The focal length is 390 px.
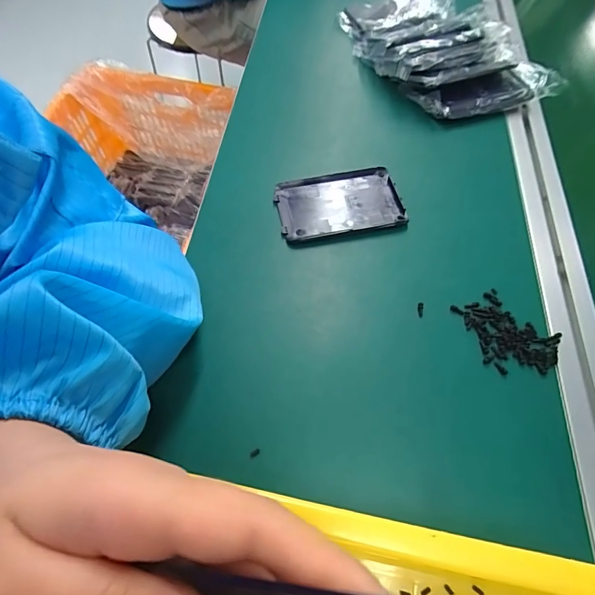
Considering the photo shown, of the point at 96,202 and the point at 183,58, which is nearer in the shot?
the point at 96,202

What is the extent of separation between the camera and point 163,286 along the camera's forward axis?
0.850ft

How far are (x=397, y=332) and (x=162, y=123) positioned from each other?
3.285 ft

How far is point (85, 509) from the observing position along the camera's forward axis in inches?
3.96

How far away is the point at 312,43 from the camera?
0.562m

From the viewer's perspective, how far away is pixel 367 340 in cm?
30.0

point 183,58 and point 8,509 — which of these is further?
point 183,58

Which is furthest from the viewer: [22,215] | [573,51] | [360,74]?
[573,51]

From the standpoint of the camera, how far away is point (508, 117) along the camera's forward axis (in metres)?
0.416

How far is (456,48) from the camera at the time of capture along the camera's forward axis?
40.1 cm

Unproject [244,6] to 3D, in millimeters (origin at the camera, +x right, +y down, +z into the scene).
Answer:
(-118, -654, 878)

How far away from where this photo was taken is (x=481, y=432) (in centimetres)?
26.7

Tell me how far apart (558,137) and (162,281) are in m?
1.205

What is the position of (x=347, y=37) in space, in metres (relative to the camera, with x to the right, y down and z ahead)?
(0.062, -0.325, 0.488)

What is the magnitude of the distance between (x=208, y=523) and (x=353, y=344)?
0.700ft

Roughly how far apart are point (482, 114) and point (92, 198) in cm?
38.7

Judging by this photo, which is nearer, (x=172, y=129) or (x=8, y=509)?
(x=8, y=509)

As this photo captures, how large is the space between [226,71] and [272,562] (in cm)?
125.0

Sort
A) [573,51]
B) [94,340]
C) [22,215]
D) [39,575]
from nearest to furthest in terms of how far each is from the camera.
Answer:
[39,575] → [94,340] → [22,215] → [573,51]

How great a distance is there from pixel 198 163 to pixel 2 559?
3.624 feet

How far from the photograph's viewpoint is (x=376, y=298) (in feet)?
1.033

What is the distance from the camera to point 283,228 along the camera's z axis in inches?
13.55

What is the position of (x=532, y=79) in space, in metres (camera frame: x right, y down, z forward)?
(0.253, -0.235, 0.421)
